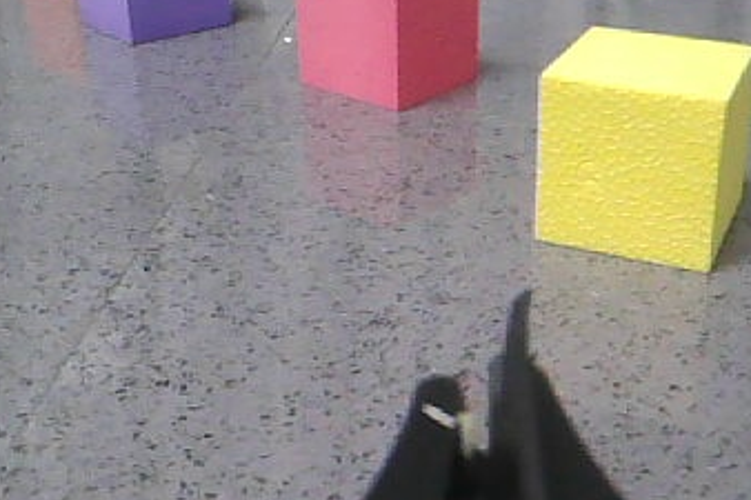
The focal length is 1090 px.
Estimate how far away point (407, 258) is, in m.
0.360
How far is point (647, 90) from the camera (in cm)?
33.9
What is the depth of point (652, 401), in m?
0.288
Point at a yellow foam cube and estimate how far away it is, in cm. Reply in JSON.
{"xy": [647, 145], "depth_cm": 34.4}
